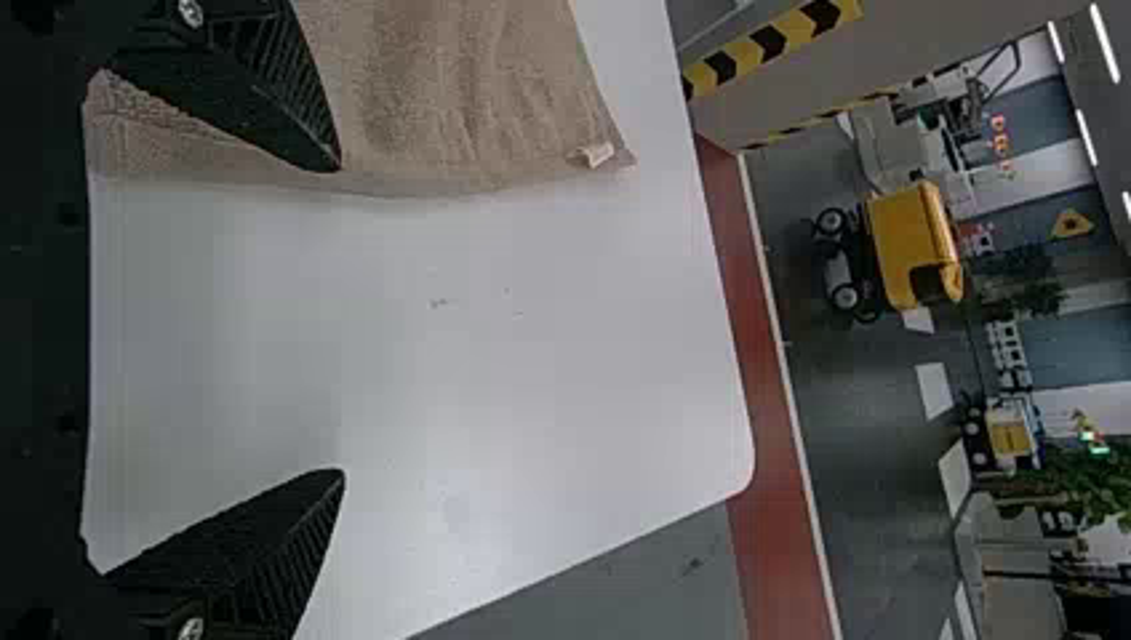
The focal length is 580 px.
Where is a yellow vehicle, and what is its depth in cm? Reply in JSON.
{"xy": [908, 220], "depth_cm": 356.8}
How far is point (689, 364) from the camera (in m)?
0.446
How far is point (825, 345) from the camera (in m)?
3.618
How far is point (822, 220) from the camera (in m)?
3.930
